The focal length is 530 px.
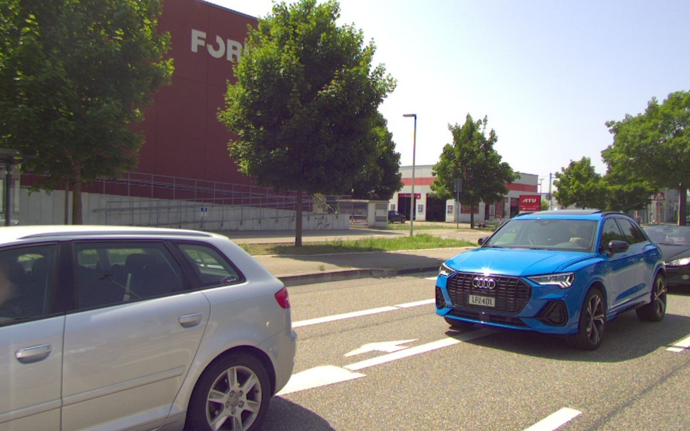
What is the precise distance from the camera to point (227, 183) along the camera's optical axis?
2948 cm

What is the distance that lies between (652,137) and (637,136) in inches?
33.0

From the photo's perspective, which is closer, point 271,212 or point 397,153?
point 271,212

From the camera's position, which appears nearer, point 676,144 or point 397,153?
point 676,144

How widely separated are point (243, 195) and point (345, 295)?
69.8ft

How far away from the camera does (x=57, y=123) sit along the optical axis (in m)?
10.6

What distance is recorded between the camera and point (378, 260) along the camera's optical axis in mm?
15791

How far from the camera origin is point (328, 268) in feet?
42.1

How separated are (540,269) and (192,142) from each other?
24.3m

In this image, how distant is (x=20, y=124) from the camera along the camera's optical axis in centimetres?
1031

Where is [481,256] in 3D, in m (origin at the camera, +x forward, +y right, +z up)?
(6.86, 1.69, -0.49)

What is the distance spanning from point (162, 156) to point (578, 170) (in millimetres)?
46190

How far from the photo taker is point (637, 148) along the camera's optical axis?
38.6m

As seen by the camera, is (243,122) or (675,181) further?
(675,181)

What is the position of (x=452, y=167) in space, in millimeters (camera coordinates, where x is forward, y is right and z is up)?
(40696, 7983, 3423)

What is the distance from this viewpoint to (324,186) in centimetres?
1707

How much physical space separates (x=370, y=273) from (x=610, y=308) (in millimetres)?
7270

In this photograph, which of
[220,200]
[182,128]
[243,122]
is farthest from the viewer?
[220,200]

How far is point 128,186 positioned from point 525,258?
74.6 ft

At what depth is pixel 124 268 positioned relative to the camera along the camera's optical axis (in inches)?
142

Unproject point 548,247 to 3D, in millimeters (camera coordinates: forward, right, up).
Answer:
(7116, 2584, -390)

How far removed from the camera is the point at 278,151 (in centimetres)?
1590

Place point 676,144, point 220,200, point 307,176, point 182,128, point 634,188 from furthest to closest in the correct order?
point 634,188 > point 676,144 > point 220,200 > point 182,128 > point 307,176
